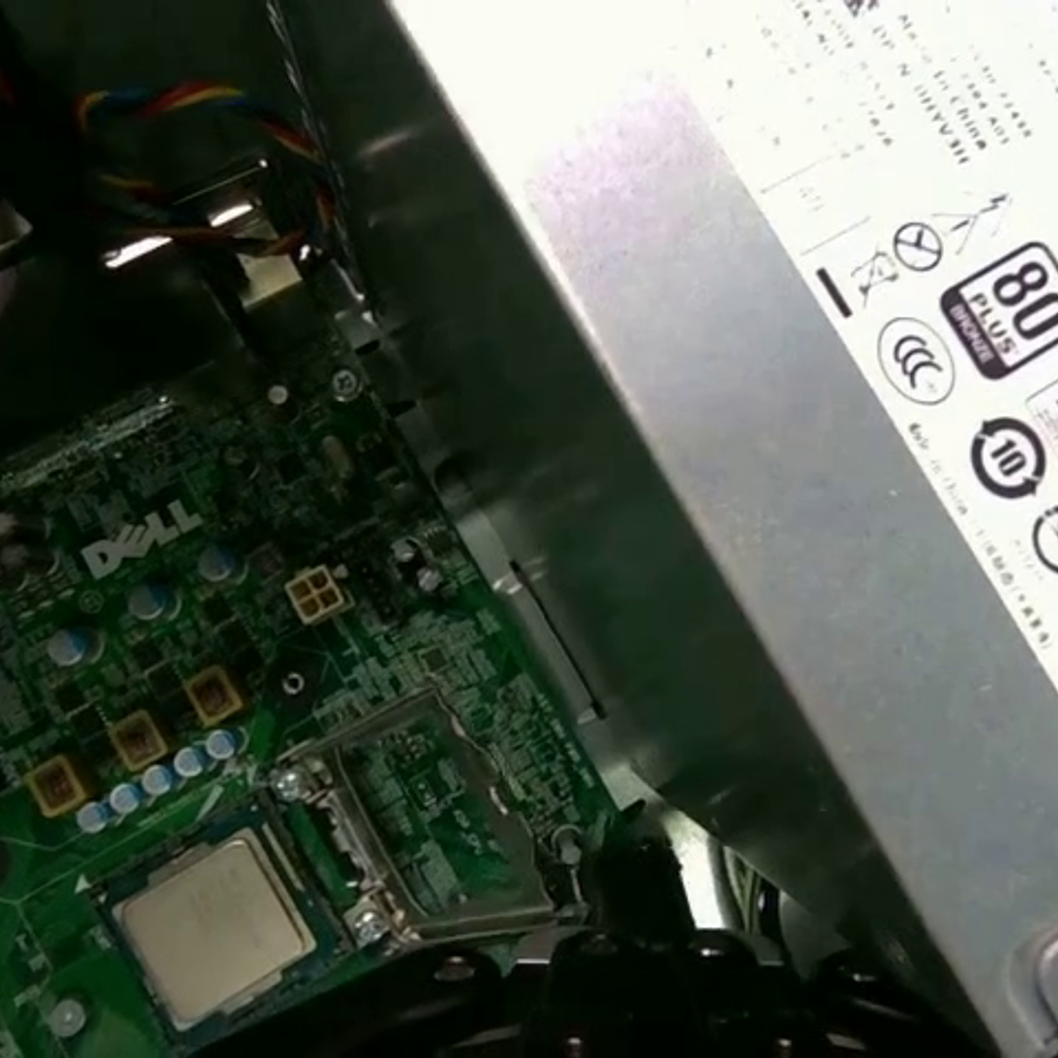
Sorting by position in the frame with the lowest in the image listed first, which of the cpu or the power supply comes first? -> the cpu
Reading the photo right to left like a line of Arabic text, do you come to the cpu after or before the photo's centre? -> after
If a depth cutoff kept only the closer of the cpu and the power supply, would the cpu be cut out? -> yes
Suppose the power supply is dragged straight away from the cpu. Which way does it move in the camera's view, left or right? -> right
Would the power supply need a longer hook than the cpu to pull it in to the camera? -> no
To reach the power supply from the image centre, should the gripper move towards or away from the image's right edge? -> towards
